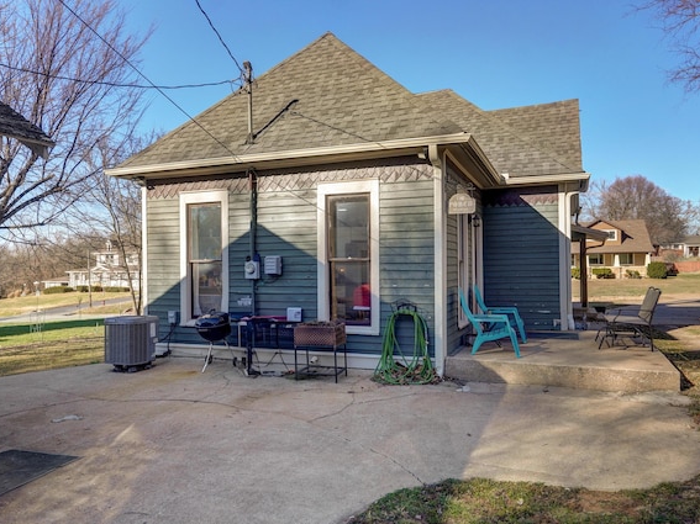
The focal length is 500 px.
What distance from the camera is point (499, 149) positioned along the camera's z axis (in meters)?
9.83

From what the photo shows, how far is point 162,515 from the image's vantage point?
289cm

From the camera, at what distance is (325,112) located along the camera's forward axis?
744 cm

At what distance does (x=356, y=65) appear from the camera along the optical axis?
26.6 ft

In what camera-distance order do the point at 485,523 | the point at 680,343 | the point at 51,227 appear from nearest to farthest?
the point at 485,523, the point at 680,343, the point at 51,227

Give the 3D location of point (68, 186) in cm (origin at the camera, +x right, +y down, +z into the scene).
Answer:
(-655, -175, 1142)

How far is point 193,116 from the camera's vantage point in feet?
27.8

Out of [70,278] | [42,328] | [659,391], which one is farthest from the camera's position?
[70,278]

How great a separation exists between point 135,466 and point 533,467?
292 cm

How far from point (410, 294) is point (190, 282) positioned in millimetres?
3565

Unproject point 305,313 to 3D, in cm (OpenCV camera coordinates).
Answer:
(-63, 74, 704)

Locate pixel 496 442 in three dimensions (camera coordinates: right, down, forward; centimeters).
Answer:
(122, 150, 413)

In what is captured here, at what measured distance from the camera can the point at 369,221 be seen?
6783 mm

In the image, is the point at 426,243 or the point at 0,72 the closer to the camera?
the point at 426,243

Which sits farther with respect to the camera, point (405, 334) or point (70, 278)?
point (70, 278)

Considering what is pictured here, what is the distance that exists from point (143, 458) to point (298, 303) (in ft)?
11.5

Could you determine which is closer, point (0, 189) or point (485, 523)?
point (485, 523)

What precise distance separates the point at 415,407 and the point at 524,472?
177 cm

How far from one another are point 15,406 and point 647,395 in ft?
23.0

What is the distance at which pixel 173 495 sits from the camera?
3.16 meters

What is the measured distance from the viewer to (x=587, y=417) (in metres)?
4.80

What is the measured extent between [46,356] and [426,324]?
7659mm

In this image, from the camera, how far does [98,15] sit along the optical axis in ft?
36.6
